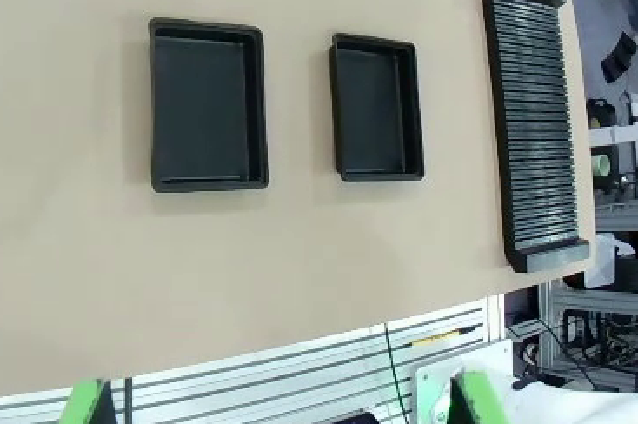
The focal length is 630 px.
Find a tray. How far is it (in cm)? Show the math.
Pixel: (206, 66)
Edges: (154, 106), (264, 104)
Size in the image = sqrt((264 - 154)**2 + (106 - 104)**2) = 110 px
Real size ~ 12.8 cm
Depth = focal length * real size / size in the image = 630 * 12.8 / 110 = 73.3 cm
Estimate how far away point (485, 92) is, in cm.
94.4
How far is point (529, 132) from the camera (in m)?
0.961
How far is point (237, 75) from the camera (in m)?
0.734
